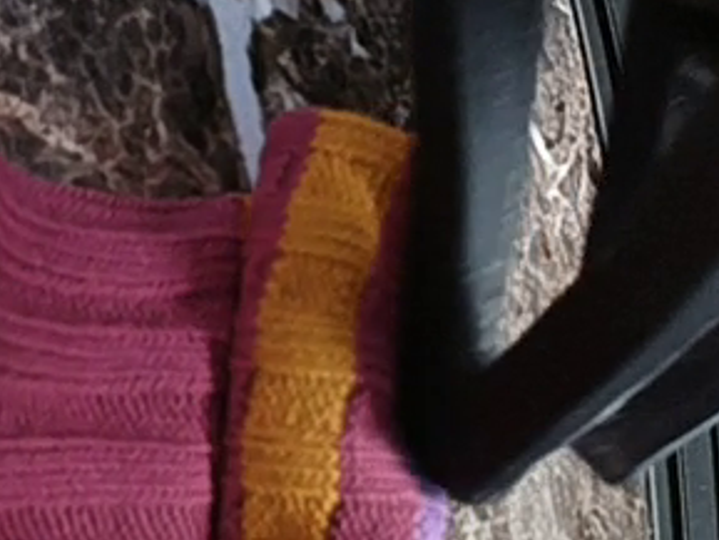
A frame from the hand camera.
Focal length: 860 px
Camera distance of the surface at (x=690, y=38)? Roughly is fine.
12 cm
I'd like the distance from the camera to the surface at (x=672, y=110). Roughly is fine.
12 cm
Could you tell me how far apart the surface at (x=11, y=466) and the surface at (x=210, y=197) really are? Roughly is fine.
4 cm
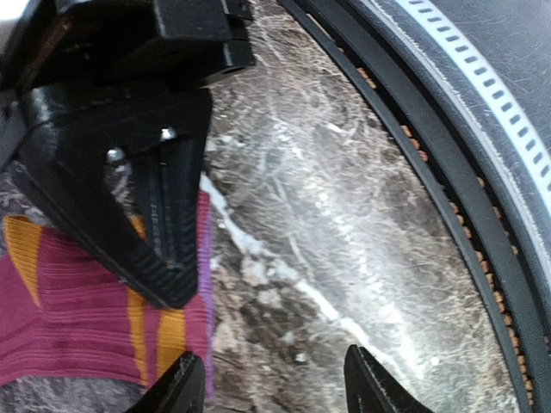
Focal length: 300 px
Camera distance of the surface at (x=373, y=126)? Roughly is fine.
15 cm
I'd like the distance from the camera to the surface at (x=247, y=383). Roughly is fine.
12 cm
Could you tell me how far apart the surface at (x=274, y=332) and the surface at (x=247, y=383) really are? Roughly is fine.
3 cm
